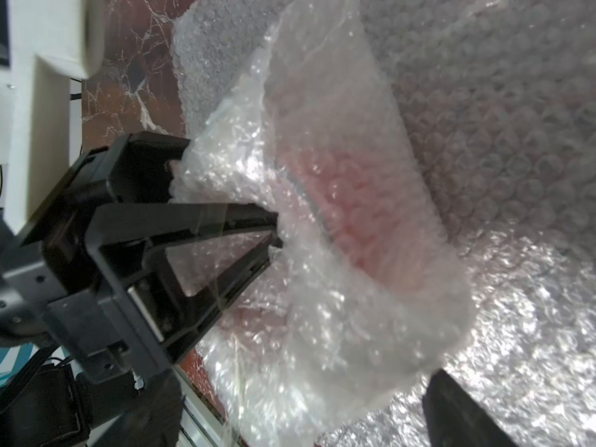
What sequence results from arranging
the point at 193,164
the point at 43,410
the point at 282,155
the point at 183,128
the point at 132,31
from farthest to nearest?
the point at 132,31 > the point at 43,410 > the point at 183,128 > the point at 193,164 > the point at 282,155

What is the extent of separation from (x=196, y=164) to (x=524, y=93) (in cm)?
14.1

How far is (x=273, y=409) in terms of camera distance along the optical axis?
120mm

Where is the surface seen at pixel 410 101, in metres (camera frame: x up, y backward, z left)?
(0.060, -0.165, -0.059)

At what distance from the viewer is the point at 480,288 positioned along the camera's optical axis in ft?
0.508

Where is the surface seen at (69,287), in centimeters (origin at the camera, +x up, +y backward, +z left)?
(-2.0, -11.4, 7.9)

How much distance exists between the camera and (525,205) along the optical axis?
0.456 feet

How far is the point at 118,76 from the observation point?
1.322ft

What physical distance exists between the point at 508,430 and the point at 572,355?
46 millimetres

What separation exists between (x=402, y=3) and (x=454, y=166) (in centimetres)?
8.4

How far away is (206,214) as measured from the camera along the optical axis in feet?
0.405

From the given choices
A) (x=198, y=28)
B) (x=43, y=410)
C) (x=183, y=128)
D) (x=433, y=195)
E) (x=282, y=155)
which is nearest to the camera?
(x=282, y=155)

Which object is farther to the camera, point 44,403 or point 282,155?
point 44,403

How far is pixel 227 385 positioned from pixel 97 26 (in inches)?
5.56

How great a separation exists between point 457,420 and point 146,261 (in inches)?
4.02

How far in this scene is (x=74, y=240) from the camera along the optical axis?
0.125m

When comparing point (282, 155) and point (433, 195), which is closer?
point (282, 155)

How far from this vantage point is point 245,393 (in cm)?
13.3

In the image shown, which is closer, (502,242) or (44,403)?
(502,242)

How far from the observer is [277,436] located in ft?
0.400

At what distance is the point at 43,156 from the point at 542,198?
203mm

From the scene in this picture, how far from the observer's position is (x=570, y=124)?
125 millimetres

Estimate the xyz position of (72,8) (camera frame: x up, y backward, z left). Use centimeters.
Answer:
(6.6, -10.2, 7.4)
